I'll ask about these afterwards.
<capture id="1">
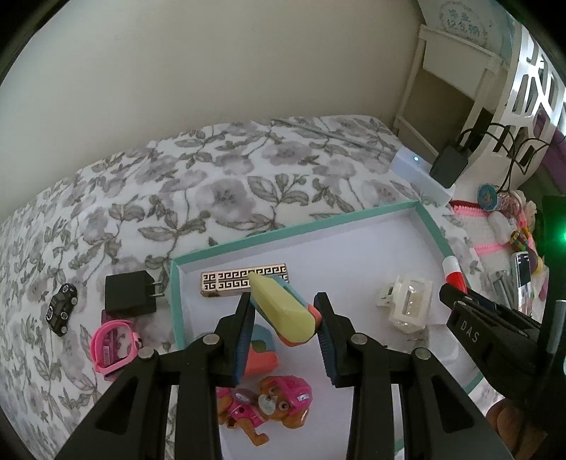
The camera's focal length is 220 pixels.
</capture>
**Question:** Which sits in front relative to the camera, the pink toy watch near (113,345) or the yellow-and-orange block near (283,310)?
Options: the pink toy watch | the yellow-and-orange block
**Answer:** the yellow-and-orange block

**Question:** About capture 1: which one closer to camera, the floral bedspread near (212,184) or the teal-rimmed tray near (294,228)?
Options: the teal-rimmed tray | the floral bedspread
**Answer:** the teal-rimmed tray

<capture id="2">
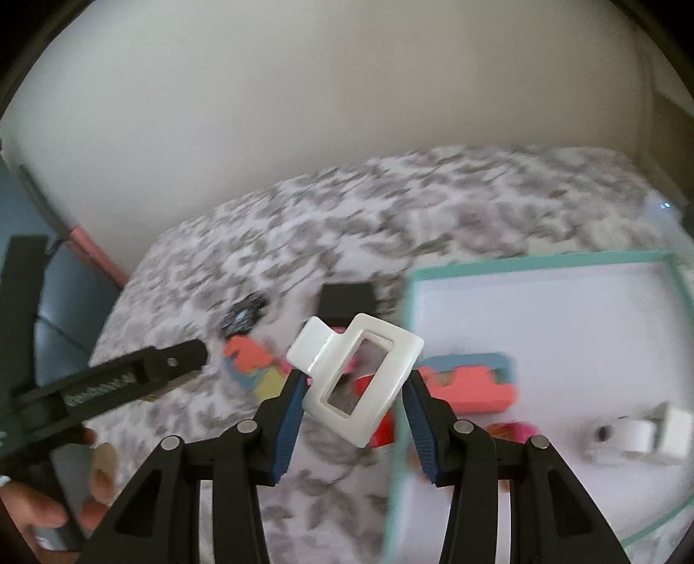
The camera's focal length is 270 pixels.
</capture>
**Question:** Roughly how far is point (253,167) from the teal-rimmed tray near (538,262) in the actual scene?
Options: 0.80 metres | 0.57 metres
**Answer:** 0.57 metres

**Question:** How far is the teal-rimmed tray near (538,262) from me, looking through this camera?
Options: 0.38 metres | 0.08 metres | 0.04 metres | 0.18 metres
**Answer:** 0.18 metres

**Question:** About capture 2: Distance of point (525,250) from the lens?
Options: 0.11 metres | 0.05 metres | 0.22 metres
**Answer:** 0.22 metres

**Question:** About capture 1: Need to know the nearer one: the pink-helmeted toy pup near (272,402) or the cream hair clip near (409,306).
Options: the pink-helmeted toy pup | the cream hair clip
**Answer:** the pink-helmeted toy pup

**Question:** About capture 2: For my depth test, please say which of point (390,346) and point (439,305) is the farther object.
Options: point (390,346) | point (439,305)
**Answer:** point (439,305)

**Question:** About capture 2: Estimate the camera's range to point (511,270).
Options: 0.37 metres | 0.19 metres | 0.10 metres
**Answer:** 0.19 metres

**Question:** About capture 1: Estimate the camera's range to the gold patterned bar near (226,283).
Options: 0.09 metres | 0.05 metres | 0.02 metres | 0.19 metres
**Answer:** 0.19 metres

